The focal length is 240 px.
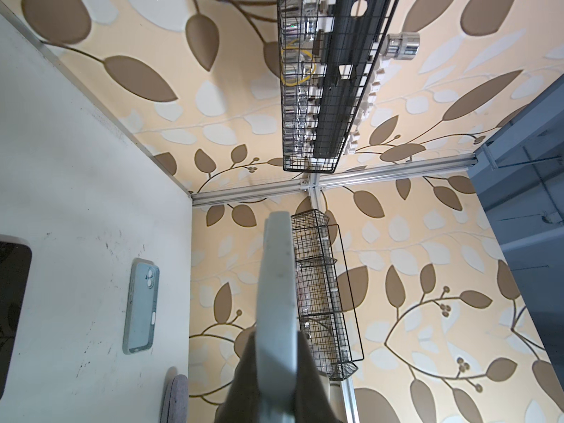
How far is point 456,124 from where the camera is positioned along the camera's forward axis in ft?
2.10

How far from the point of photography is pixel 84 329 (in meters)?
0.33

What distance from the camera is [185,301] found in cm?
63.3

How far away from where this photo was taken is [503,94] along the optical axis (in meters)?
0.56

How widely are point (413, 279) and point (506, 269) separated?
0.27 metres

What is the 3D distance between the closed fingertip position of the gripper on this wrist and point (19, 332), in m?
0.33

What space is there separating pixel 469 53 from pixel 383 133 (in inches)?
8.63

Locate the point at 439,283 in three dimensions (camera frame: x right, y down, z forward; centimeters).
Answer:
(45.7, 19.6, 69.5)

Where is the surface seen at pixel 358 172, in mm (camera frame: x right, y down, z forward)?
(256, -124, 799)

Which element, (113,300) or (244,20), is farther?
(113,300)

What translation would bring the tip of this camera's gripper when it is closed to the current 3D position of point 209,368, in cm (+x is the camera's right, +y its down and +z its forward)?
(-20.3, 36.6, 57.0)

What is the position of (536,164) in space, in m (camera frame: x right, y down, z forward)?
(2.578, -0.451, 2.441)

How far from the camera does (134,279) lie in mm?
433

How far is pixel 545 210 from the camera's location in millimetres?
2408

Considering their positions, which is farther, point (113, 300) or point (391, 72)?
point (391, 72)

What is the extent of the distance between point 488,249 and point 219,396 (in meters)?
0.88

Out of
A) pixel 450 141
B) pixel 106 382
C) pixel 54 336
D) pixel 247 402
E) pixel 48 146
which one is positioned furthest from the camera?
pixel 450 141

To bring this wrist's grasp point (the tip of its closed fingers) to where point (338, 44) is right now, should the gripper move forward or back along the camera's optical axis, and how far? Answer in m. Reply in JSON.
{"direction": "forward", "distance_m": 0.134}

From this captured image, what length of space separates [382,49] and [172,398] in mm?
656

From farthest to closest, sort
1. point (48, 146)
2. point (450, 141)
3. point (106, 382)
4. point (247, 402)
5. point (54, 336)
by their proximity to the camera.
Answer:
point (450, 141), point (106, 382), point (48, 146), point (54, 336), point (247, 402)

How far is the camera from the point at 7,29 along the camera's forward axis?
277mm

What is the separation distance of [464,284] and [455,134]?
0.40m

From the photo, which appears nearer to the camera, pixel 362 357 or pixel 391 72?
pixel 391 72

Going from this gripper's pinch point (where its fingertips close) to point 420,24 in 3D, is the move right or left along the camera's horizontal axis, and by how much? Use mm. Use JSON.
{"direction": "right", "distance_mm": 227}

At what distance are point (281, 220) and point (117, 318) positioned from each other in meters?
0.44

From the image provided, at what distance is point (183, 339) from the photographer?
59.9 cm

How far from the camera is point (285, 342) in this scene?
0.07 m
